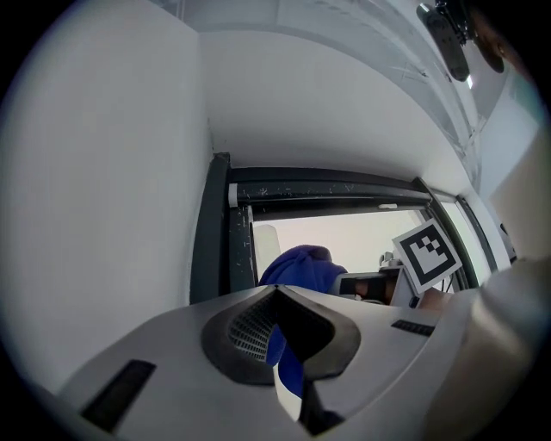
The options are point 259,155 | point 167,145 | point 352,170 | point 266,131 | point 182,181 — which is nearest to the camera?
point 167,145

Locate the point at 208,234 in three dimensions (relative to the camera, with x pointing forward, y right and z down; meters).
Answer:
(0.166, -0.093, 0.018)

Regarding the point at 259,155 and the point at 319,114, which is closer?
the point at 319,114

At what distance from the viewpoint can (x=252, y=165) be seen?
32.9 centimetres

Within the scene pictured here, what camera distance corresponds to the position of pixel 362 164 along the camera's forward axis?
14.58 inches

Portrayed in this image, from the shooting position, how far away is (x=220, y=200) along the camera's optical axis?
202 millimetres

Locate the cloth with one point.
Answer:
(297,265)

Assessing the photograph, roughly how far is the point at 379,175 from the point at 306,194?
406 mm

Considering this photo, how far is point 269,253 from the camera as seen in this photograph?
11.08 inches

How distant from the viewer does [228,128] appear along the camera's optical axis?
23.6 cm

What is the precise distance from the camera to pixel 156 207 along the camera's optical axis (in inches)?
3.49

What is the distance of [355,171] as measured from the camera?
15.53 inches

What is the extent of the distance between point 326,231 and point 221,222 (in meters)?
0.27

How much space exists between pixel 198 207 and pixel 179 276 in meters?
0.11

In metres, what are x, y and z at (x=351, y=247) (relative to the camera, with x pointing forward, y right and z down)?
(0.322, 0.206, 0.072)

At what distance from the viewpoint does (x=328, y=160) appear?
34.6cm

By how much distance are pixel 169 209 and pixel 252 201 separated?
140 millimetres

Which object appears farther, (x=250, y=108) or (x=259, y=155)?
(x=259, y=155)
